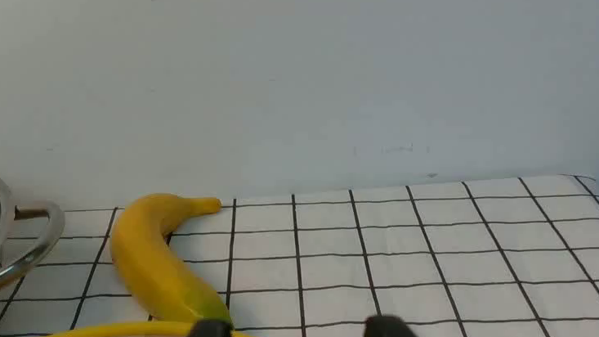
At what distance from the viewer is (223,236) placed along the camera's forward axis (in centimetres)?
55.1

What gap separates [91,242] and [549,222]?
1.114 ft

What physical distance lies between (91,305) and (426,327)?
0.21 m

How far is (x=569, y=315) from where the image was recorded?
17.79 inches

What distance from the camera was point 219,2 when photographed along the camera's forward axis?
54.3 centimetres

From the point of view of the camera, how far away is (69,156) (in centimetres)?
58.3

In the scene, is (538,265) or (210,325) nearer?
(210,325)

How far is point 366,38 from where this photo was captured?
564 millimetres

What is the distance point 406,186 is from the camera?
0.62 m

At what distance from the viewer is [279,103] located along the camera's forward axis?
580mm

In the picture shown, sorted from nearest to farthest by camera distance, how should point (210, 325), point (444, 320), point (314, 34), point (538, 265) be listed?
point (210, 325), point (444, 320), point (538, 265), point (314, 34)

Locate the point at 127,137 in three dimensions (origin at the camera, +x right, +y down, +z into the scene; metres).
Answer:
(-0.135, -0.025, 0.580)

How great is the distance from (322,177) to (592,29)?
235 millimetres

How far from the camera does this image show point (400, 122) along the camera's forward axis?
0.60m

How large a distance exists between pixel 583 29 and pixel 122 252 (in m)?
0.38

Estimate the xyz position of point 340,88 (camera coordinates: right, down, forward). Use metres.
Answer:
(0.032, -0.062, 0.579)

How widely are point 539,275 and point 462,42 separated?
0.19 m

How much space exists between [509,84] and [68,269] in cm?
36.3

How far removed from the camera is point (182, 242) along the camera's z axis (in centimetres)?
54.5

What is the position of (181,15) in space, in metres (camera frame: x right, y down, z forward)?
(-0.087, -0.112, 0.545)

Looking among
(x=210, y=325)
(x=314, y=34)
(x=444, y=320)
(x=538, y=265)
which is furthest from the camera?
(x=314, y=34)

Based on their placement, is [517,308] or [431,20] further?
[431,20]

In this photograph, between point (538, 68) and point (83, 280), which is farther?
point (538, 68)
